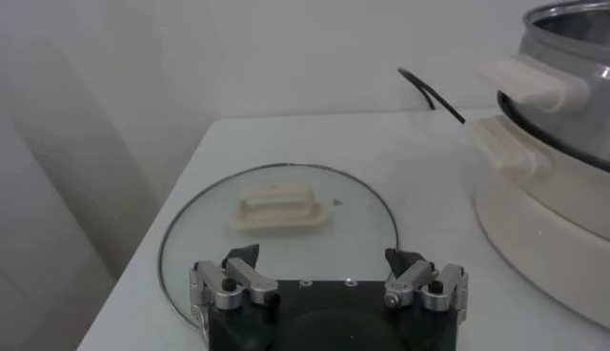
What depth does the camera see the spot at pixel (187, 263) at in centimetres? 35 cm
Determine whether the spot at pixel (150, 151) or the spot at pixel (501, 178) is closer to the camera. the spot at pixel (501, 178)
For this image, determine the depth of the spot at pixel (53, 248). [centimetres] 58 cm
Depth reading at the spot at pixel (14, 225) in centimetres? 51 cm
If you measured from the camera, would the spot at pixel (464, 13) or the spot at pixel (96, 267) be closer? the spot at pixel (464, 13)
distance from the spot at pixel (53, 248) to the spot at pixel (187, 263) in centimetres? 41 cm
